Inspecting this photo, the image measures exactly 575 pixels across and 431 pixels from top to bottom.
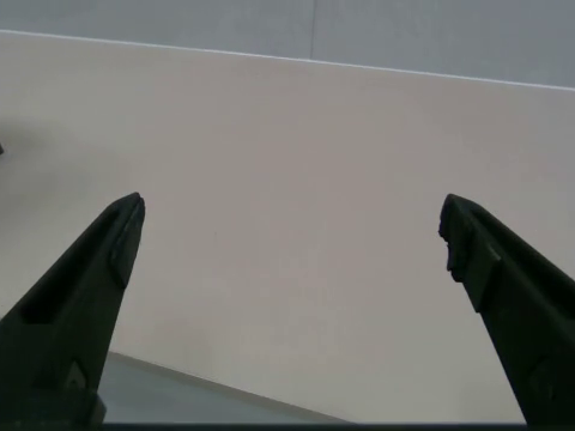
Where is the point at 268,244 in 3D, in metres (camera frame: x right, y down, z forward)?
(-0.019, 0.028, 0.375)

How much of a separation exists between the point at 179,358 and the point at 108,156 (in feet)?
1.005

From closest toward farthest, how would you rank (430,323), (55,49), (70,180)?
(430,323)
(70,180)
(55,49)

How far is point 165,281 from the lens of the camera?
0.336 metres

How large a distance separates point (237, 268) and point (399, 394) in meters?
0.164

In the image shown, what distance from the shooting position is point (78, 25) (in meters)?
0.754

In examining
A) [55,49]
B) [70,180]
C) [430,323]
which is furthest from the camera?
[55,49]

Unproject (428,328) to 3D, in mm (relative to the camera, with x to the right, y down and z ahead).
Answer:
(112, 91, 317)

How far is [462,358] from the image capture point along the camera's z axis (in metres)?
0.300

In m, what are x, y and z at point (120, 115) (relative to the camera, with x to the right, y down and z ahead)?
(-0.247, -0.147, 0.559)

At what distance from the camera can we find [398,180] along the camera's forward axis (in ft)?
1.505

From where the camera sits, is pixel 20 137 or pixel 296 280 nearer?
pixel 296 280

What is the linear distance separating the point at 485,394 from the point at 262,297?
0.178 meters

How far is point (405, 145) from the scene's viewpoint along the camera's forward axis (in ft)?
1.692

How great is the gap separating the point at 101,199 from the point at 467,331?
1.239 feet

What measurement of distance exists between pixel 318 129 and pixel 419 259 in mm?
249

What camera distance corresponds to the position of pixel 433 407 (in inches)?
10.74

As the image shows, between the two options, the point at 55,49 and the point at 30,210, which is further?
the point at 55,49

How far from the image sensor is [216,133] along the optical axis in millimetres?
534

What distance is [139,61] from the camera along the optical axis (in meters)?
0.683

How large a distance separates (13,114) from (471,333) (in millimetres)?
637

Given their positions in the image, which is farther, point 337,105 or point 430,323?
point 337,105

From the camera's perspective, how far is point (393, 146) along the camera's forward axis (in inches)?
20.18
